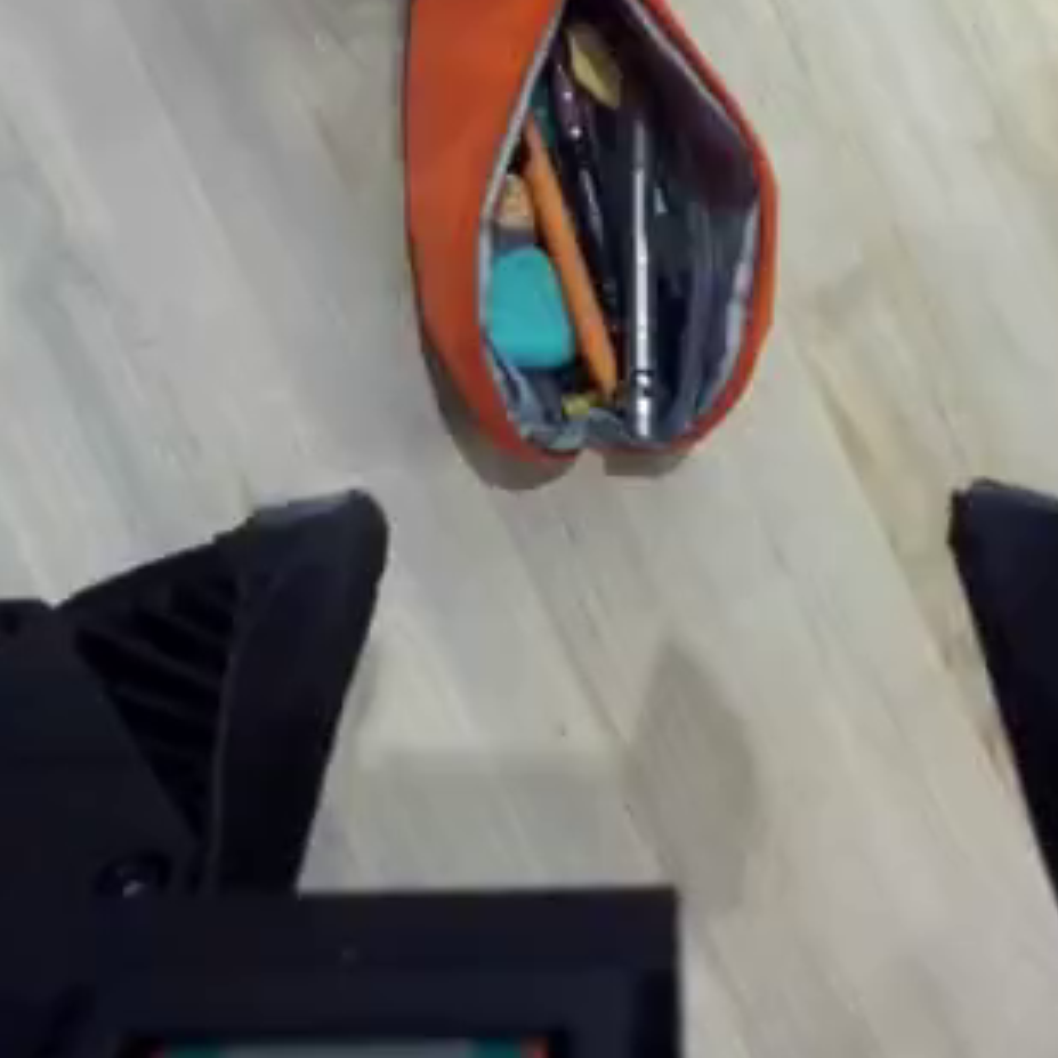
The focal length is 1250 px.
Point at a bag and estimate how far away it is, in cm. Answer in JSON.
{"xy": [587, 159], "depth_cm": 44.5}
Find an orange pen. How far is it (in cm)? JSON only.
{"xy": [556, 224], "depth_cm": 42.8}
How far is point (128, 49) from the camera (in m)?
0.440
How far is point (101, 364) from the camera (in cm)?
42.2
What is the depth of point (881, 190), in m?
0.521
